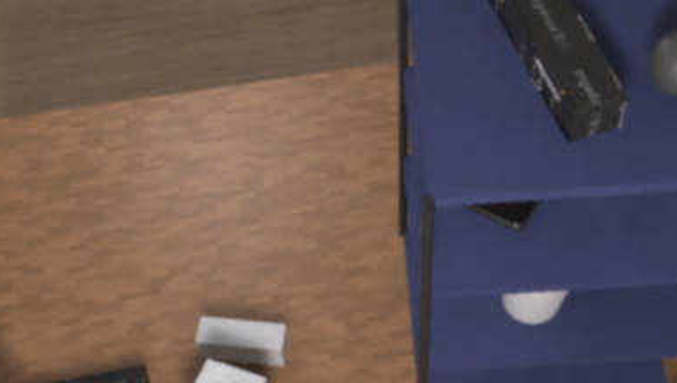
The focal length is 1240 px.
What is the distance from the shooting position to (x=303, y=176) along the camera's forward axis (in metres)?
1.61

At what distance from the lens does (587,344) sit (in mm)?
1270

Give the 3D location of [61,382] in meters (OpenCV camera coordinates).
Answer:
(-0.321, 0.220, 1.413)

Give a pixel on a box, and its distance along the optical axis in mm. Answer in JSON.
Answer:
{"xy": [553, 41], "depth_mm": 1045}

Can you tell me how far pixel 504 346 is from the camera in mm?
1273

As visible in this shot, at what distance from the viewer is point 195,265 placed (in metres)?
1.54

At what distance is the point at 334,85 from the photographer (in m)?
1.70

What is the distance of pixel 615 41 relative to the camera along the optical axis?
109.7 centimetres

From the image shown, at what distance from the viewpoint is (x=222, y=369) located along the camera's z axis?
130.9 cm

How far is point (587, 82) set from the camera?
40.12 inches

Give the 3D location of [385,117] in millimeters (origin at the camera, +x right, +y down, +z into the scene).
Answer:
(62, -98, 1660)

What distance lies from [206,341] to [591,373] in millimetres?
446
